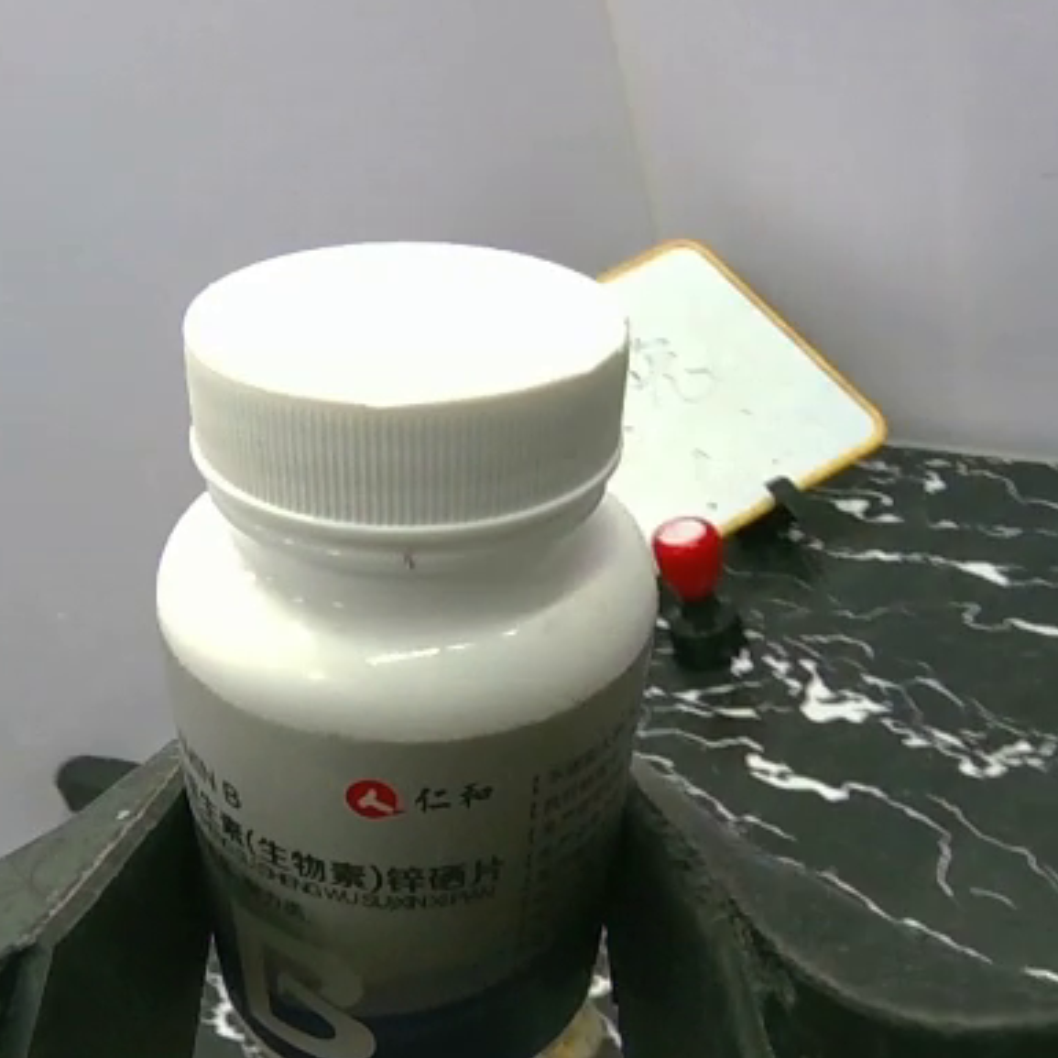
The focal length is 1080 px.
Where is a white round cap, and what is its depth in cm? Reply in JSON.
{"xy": [383, 386], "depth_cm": 8.1}
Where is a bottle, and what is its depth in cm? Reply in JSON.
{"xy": [408, 581], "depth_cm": 8.8}
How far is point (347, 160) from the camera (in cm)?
66.1
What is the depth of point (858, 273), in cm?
70.6
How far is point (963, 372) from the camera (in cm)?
68.9
